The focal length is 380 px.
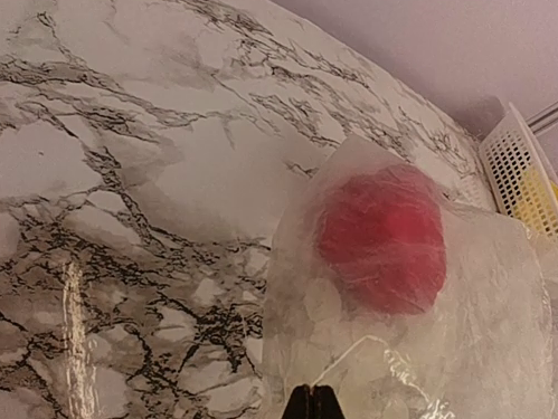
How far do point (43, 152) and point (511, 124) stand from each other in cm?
65.8

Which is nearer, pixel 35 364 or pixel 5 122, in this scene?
pixel 35 364

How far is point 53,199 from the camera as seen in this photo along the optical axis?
0.462 ft

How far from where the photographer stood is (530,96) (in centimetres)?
62.0

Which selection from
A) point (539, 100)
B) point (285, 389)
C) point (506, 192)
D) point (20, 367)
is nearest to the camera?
point (20, 367)

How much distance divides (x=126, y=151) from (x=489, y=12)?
19.82 inches

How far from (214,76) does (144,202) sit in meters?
0.113

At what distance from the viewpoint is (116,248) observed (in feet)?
0.497

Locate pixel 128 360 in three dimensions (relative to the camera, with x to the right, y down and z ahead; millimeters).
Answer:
(-60, 59, 133)

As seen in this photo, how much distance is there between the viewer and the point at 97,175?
0.522ft

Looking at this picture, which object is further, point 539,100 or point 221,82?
point 539,100

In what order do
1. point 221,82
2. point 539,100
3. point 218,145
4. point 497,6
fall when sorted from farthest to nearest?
point 539,100 > point 497,6 > point 221,82 > point 218,145

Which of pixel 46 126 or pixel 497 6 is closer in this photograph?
pixel 46 126

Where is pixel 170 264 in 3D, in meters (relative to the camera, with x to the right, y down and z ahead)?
(-0.049, 0.025, 0.165)

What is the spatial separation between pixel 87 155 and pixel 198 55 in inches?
4.66

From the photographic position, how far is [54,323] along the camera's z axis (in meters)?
0.121

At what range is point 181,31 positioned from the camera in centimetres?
24.0

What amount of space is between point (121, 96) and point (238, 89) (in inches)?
3.56

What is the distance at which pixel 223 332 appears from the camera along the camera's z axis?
0.546 ft

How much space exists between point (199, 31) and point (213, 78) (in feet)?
0.156

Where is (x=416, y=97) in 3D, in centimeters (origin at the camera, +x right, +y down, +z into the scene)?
(20.2, -16.7, 51.7)

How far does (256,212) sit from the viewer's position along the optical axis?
0.213m

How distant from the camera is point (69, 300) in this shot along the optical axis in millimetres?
129
